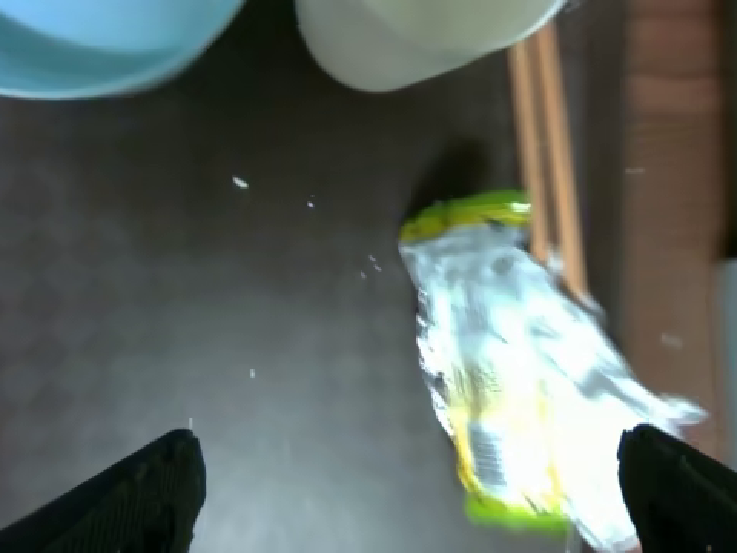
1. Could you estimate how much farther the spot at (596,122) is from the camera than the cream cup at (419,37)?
10.5 centimeters
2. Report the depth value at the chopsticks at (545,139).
21.0 centimeters
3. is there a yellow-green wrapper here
yes
